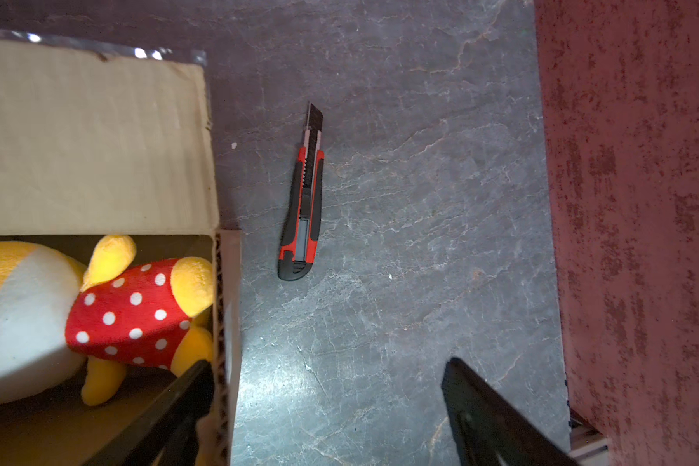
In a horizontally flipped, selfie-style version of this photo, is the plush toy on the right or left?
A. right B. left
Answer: A.
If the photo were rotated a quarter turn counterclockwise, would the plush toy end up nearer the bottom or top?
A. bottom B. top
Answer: A.
